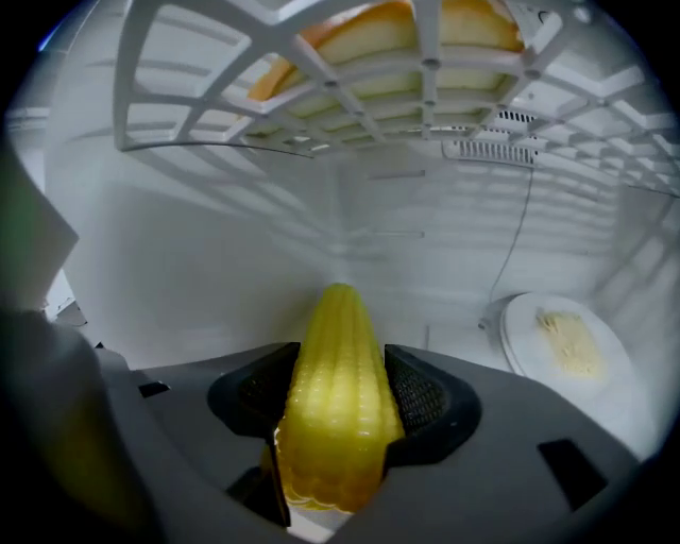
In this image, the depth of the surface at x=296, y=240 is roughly 0.14 metres.
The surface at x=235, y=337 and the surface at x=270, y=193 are 0.10 metres apart.
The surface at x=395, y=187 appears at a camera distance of 0.13 metres.
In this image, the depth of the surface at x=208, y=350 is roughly 0.07 metres.
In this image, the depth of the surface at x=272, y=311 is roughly 0.12 metres.
